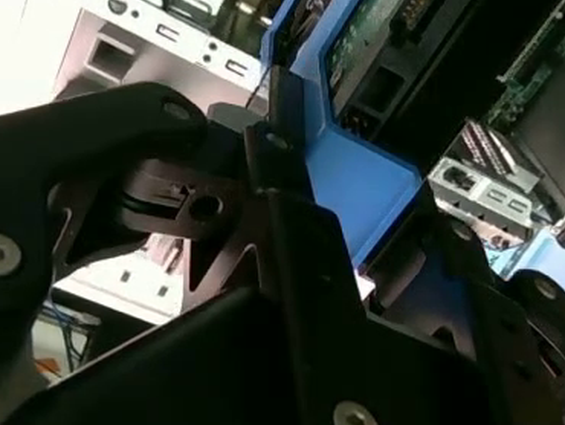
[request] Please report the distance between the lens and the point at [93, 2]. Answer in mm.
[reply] 285
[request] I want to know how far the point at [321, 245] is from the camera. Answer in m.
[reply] 0.09
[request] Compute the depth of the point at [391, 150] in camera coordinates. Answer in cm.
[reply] 14
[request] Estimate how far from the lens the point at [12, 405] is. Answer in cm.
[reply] 7
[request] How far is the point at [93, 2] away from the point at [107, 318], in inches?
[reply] 48
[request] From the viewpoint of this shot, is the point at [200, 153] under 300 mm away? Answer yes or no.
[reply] Yes.
